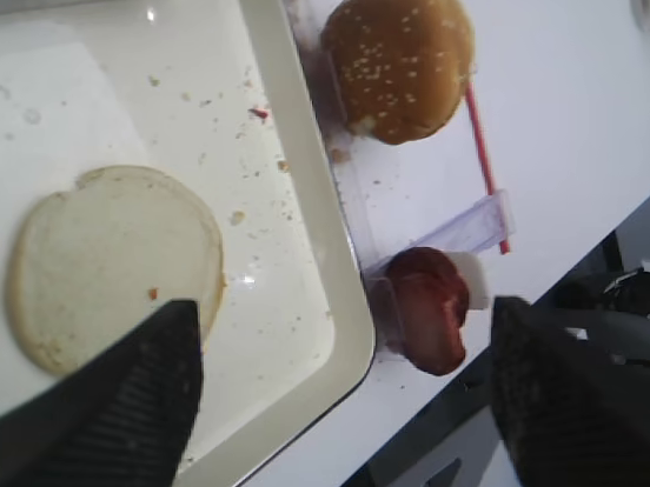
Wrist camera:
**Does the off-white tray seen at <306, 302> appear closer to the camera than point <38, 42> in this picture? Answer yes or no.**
no

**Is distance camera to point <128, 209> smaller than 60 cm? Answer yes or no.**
yes

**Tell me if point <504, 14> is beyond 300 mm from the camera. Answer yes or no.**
yes

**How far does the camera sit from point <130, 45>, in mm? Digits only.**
261

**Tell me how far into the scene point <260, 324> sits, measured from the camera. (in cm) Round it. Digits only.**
31

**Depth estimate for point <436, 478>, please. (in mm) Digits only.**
476

